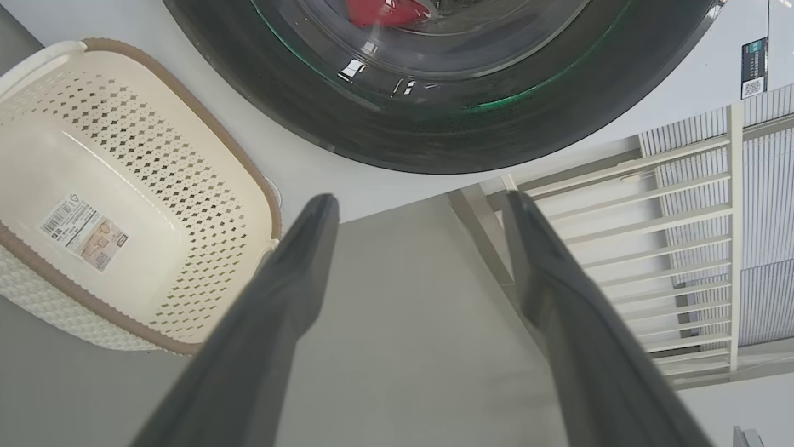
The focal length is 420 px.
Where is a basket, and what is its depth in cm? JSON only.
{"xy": [99, 207], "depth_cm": 48.1}
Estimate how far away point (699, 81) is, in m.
0.431
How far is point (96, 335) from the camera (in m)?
0.383
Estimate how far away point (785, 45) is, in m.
0.401
